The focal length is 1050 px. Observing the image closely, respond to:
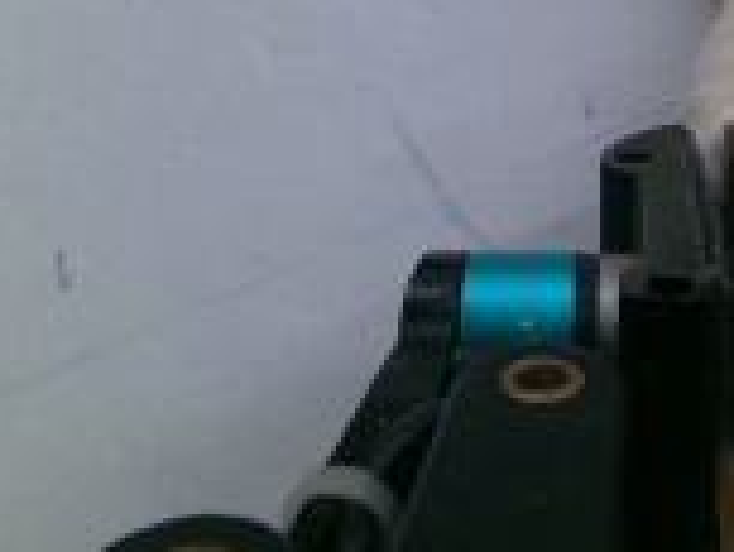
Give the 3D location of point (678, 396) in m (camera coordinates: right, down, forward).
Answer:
(0.022, 0.009, 0.074)

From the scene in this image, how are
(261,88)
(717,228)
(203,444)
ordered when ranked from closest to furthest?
(717,228), (203,444), (261,88)

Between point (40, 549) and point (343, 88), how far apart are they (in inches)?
2.47

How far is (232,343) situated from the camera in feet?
0.412

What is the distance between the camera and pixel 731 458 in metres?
0.082

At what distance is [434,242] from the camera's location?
0.126 metres

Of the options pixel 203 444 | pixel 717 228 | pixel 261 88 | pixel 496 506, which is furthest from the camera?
pixel 261 88

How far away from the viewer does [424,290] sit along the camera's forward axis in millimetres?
83

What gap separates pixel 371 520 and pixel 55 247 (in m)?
0.079

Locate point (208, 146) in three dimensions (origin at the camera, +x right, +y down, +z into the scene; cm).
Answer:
(-1.9, -1.7, 13.8)

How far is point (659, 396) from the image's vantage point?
0.244 ft

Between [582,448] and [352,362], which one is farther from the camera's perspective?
[352,362]

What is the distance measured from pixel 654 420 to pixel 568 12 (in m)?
0.079

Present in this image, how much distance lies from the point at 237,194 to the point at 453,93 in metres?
0.030

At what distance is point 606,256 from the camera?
8.2cm

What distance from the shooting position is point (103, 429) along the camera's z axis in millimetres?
124

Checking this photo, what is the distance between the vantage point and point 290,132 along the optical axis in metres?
0.137

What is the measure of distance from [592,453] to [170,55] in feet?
0.332

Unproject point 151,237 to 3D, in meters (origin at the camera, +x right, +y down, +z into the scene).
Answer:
(-0.025, -0.005, 0.133)

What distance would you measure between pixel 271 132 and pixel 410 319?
6.1 cm

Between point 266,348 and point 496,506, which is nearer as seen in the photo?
point 496,506

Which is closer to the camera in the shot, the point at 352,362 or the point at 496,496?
the point at 496,496

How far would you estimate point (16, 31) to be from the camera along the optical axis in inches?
5.99
